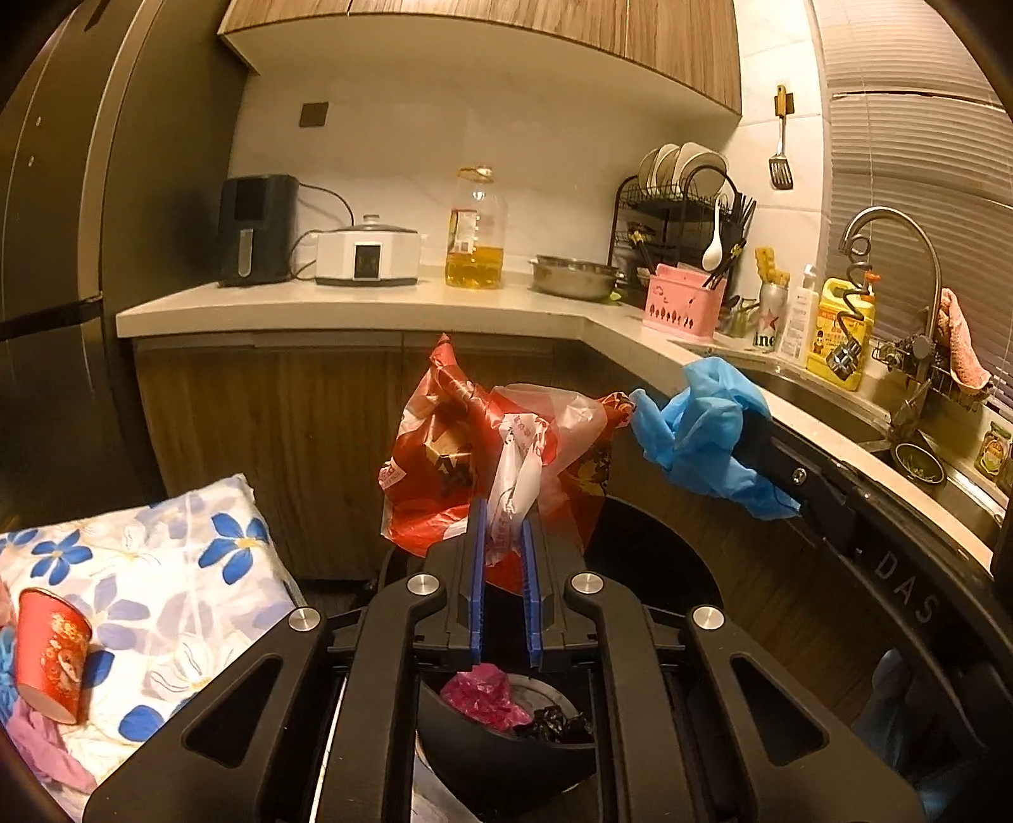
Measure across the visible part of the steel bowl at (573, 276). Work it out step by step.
Actual size ≈ 23.8 cm
Opposite edges: (532, 273), (614, 284)
Size in pixels = √((614 − 532)² + (284 − 273)²) = 83 px
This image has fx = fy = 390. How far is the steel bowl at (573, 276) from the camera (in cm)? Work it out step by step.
Distance from the camera = focal length × actual size ÷ size in pixels = 390 × 23.8 ÷ 83 = 111.8 cm
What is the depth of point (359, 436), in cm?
73.8
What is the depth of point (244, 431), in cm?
67.0
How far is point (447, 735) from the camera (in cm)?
15.8
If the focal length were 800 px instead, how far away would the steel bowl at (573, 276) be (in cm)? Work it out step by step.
Distance from the camera = focal length × actual size ÷ size in pixels = 800 × 23.8 ÷ 83 = 229.4 cm
